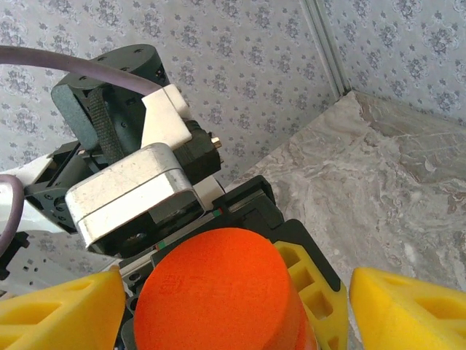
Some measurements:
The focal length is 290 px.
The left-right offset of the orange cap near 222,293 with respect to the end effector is 4 mm left.
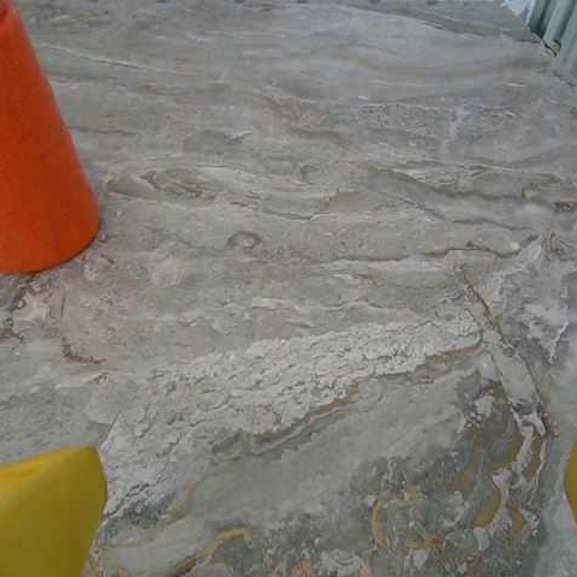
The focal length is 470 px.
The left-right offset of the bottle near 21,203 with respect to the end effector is 112 mm left.
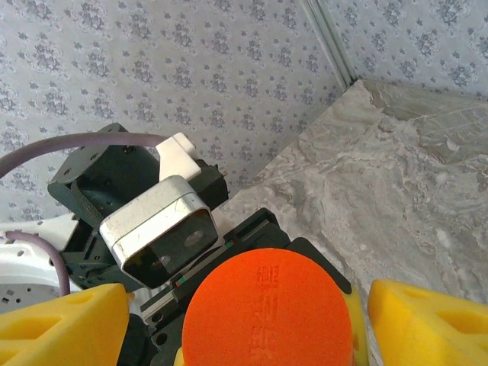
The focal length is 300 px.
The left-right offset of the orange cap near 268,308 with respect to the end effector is 6 mm right.
